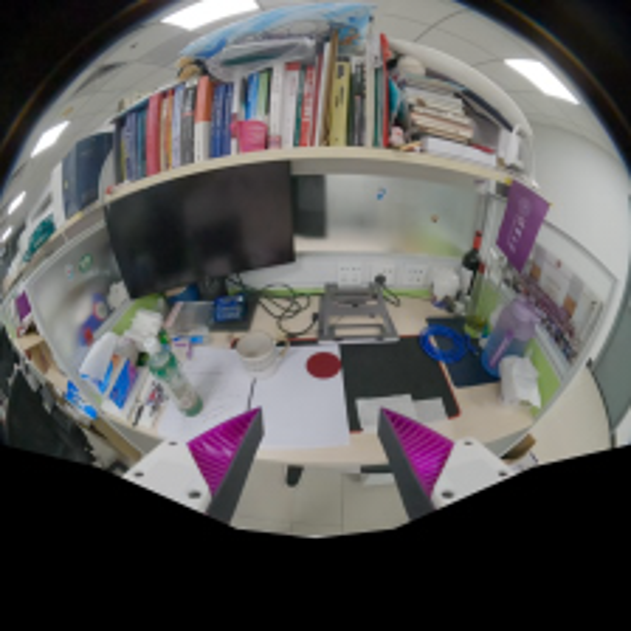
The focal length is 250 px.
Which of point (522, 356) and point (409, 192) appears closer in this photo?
point (522, 356)

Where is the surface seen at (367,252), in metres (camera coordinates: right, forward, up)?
(0.171, 0.795, 0.209)

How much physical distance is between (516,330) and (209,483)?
620mm

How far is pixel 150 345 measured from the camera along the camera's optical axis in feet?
1.215

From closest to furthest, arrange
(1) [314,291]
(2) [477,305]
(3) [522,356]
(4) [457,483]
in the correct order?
(4) [457,483]
(3) [522,356]
(2) [477,305]
(1) [314,291]

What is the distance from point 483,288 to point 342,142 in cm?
57.1

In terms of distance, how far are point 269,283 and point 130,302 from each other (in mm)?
489

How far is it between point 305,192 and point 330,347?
46.4 cm

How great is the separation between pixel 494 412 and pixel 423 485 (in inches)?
22.31

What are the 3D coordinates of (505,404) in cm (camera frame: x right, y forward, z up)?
(48.0, 44.9, -22.8)

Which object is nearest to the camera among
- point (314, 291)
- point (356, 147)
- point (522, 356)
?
point (356, 147)

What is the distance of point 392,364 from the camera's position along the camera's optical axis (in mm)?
603

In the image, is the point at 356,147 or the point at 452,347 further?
the point at 452,347

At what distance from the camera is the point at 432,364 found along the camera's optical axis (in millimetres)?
592

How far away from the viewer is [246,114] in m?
0.402

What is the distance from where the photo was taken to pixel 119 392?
0.452 meters

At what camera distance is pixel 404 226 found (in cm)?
73.3

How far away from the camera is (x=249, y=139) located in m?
0.388

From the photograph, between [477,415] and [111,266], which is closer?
[477,415]

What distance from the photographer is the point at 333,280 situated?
0.837m

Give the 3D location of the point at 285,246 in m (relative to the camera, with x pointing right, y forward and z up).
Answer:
(-0.090, 0.707, 0.201)

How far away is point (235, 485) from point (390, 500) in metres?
1.148

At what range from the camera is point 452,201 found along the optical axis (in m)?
0.658
